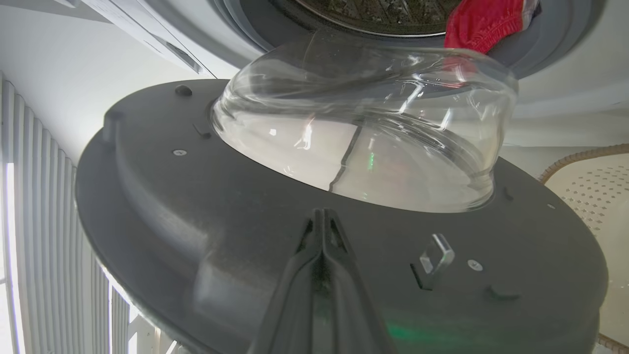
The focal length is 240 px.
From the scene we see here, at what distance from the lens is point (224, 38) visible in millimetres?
265

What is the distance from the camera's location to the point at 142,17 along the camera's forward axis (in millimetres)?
217

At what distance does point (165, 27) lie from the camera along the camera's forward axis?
23.8 cm

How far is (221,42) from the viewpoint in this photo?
10.87 inches

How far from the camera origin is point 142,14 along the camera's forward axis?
212 mm

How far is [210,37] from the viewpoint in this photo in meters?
0.265

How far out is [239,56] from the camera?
1.033 ft

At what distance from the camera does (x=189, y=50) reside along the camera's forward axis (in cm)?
29.5

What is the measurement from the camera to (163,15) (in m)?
0.216
